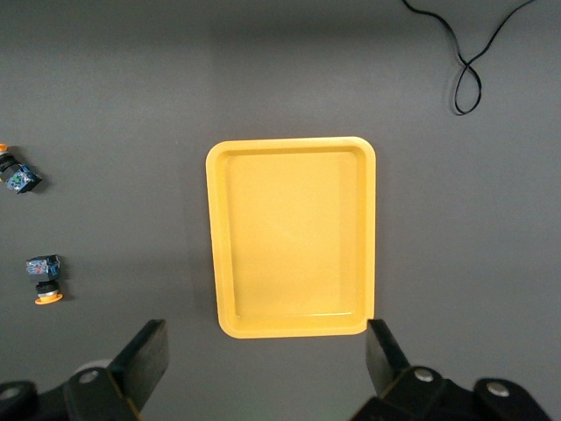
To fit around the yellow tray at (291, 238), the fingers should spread 26.4 cm.
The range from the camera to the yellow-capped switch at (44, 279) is 57.1 cm.
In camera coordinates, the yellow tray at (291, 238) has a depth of 57.4 cm.
